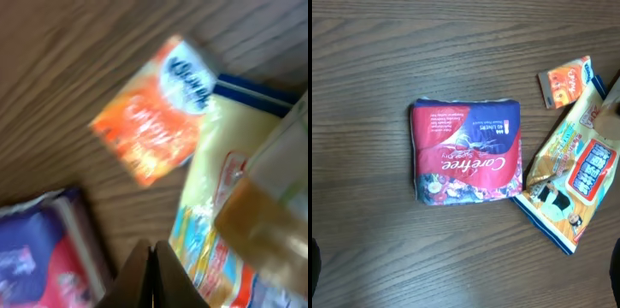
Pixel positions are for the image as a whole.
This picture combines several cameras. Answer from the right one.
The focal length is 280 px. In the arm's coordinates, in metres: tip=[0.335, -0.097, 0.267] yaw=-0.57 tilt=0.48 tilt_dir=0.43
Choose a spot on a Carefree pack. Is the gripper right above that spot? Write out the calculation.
Carefree pack: pixel (466, 153)
Spot straight below the gripper: (401, 168)
Offset right in the image: about 0.068 m
Offset up in the image: about 0.022 m
Image right, in the arm's axes = (cos(yaw), sin(yaw)) = (cos(-0.57), sin(-0.57)) = (0.842, -0.540)
Image up, in the arm's axes = (-sin(yaw), cos(yaw)) = (0.540, 0.842)
Move = offset right * image right + offset up * image up = 0.068 * (0.842, -0.540) + 0.022 * (0.540, 0.842) = (0.069, -0.018) m
Goal = tip + move = (0.335, -0.097) + (0.069, -0.018) = (0.404, -0.115) m
Distance to move = sqrt(0.069^2 + (-0.018)^2) = 0.071 m
Lined up (within 0.02 m)? 0.071 >= 0.02, so no
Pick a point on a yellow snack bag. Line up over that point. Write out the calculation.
Yellow snack bag: pixel (579, 171)
Spot straight below the gripper: (401, 168)
Offset right in the image: about 0.242 m
Offset up in the image: about -0.005 m
Image right, in the arm's axes = (cos(yaw), sin(yaw)) = (cos(-0.57), sin(-0.57)) = (0.842, -0.540)
Image up, in the arm's axes = (-sin(yaw), cos(yaw)) = (0.540, 0.842)
Move = offset right * image right + offset up * image up = 0.242 * (0.842, -0.540) + (-0.005) * (0.540, 0.842) = (0.201, -0.135) m
Goal = tip + move = (0.335, -0.097) + (0.201, -0.135) = (0.536, -0.232) m
Distance to move = sqrt(0.201^2 + (-0.135)^2) = 0.242 m
Lined up before the move (within 0.02 m)? 0.242 >= 0.02, so no
